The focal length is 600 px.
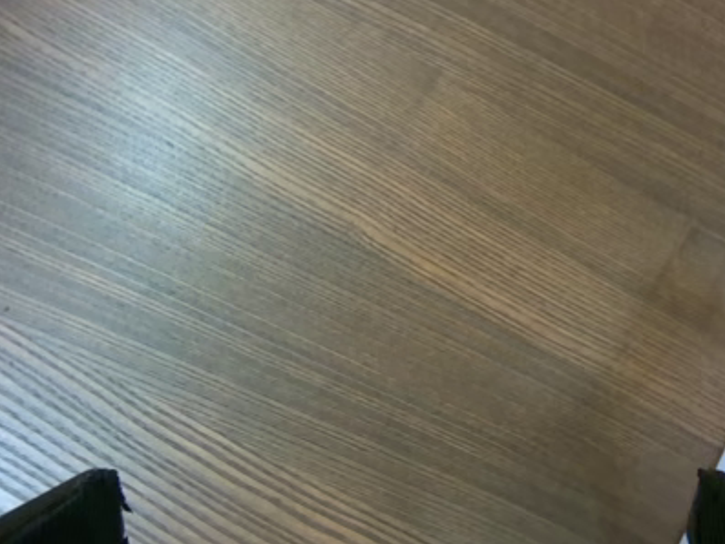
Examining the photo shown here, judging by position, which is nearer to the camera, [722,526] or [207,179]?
[722,526]

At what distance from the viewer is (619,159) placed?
31.9 cm

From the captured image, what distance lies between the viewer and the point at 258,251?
0.309m

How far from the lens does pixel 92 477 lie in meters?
0.090

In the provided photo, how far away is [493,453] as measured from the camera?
0.311 metres

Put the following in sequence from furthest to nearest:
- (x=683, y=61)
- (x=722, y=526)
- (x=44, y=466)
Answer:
(x=683, y=61)
(x=44, y=466)
(x=722, y=526)

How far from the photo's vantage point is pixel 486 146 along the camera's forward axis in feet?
1.037

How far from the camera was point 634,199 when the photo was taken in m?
0.318

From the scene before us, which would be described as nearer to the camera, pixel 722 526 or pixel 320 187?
pixel 722 526

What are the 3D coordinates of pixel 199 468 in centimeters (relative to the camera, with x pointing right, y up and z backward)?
(-8.2, -10.0, -30.5)

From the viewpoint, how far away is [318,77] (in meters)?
0.313

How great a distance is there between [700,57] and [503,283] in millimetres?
173

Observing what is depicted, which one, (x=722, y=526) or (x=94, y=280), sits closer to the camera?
(x=722, y=526)

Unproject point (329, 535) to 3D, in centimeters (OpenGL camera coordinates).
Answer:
(-1.7, -13.8, -30.6)

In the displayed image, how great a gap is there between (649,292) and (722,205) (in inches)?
2.63

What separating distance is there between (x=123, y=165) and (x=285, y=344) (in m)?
0.121

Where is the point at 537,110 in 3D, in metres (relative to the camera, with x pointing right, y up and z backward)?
(0.096, 0.088, -0.318)

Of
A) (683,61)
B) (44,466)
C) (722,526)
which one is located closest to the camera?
(722,526)

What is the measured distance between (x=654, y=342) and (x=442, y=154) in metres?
0.157

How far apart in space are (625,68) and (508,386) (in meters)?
0.187

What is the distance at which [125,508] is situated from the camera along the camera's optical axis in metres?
0.302

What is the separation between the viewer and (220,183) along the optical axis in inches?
12.19

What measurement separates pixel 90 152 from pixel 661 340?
12.49 inches
